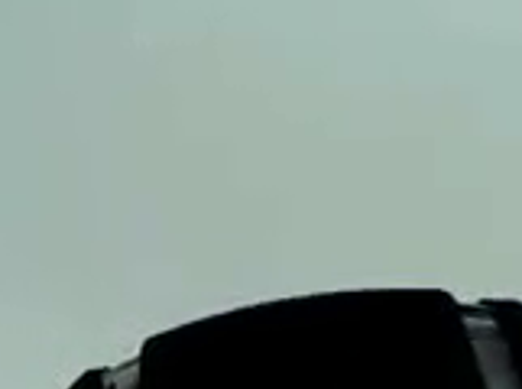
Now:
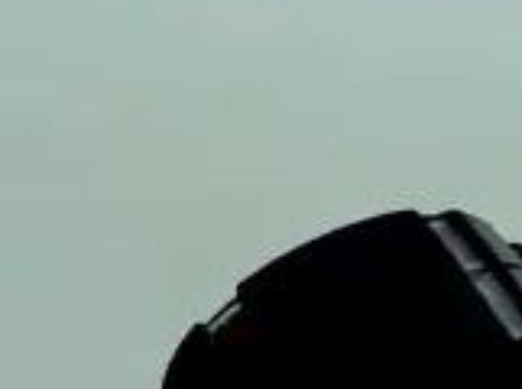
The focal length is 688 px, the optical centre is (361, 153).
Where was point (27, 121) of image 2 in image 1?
[80, 41]
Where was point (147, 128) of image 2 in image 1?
[214, 76]
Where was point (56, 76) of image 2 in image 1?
out of view
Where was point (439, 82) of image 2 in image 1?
out of view
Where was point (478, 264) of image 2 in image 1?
out of view
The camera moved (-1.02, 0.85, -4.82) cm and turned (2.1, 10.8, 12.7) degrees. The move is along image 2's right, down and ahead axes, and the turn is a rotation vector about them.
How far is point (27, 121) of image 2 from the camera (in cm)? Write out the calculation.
Match in image 1: (80, 41)
Lens distortion: too large to triangulate
Estimated depth ≈ 24.7 cm
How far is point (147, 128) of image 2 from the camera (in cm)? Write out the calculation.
Match in image 1: (214, 76)
Lens distortion: too large to triangulate
Estimated depth ≈ 26.3 cm
